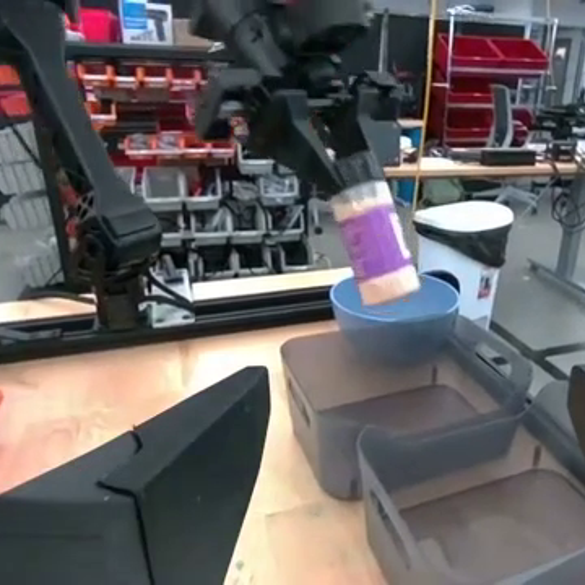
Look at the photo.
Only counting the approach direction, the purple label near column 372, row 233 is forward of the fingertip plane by 11 inches.
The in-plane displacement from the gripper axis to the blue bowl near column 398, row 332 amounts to 1 inch to the right and 7 inches down.
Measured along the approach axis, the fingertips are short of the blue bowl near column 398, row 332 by 16 inches.
